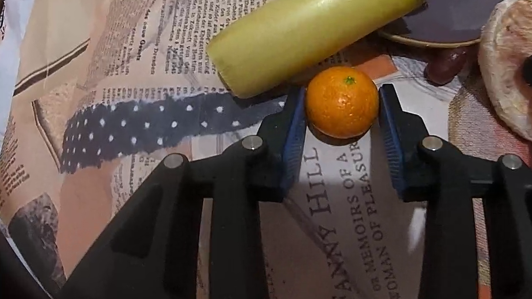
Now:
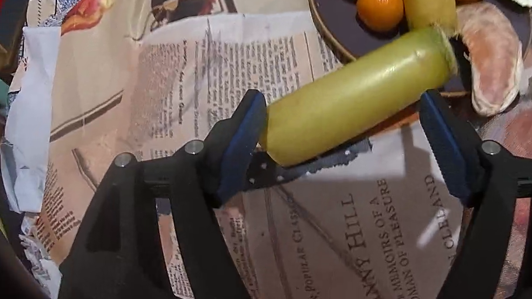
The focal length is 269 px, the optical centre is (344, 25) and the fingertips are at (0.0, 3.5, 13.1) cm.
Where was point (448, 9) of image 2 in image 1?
out of view
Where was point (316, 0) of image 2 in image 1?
out of view
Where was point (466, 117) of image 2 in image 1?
[445, 73]
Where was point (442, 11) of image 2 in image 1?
out of view
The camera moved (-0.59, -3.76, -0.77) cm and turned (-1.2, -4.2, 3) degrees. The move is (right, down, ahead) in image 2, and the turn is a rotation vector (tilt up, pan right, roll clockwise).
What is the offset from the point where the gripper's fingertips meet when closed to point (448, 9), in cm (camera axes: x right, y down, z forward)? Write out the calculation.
Match in image 1: out of view, so can't triangulate
Depth ≈ 16.2 cm
Right of the camera ≈ 6.6 cm
Down from the camera ≈ -1.0 cm
Offset = (right, down, depth) - fingertips = (6.6, -1.0, 16.2) - (0.0, 3.5, 13.1) = (6.6, -4.5, 3.1) cm
Between the fingers? no
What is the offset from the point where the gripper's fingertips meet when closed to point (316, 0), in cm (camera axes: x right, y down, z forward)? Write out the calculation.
Match in image 1: out of view, so can't triangulate
Depth ≈ 19.2 cm
Right of the camera = (x - centre x) * depth / focal length = (316 - 344) * 19.2 / 269 = -2.0 cm
Down from the camera = (y - centre y) * depth / focal length = (0 - 25) * 19.2 / 269 = -1.8 cm
Offset = (right, down, depth) - fingertips = (-2.0, -1.8, 19.2) - (0.0, 3.5, 13.1) = (-2.0, -5.3, 6.1) cm
Between the fingers? no
